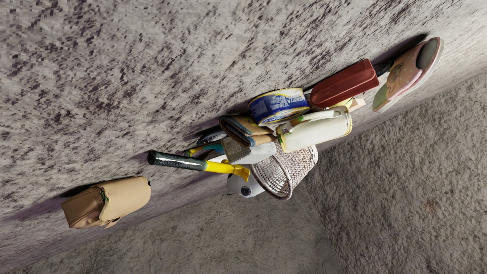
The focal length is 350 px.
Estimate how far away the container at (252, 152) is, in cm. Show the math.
Opposite edges: (223, 148), (276, 148)
Physical size: about 13.7 cm
Apparent size = 276 - 223 = 53 px
Distance = focal length * physical size / apparent size = 350 * 13.7 / 53 = 90.5 cm
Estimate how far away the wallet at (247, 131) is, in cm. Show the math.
Opposite edges: (221, 116), (267, 142)
Physical size: about 11.2 cm
Apparent size = sqrt((267 - 221)^2 + (142 - 116)^2) = 53 px
Distance = focal length * physical size / apparent size = 350 * 11.2 / 53 = 74.0 cm
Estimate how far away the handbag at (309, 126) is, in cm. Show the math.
Opposite edges: (277, 139), (351, 117)
Physical size: about 16.7 cm
Apparent size = sqrt((351 - 277)^2 + (139 - 117)^2) = 77 px
Distance = focal length * physical size / apparent size = 350 * 16.7 / 77 = 75.9 cm
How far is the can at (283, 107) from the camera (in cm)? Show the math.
Opposite edges: (252, 114), (305, 97)
Physical size: about 11.6 cm
Apparent size = sqrt((305 - 252)^2 + (114 - 97)^2) = 56 px
Distance = focal length * physical size / apparent size = 350 * 11.6 / 56 = 72.5 cm
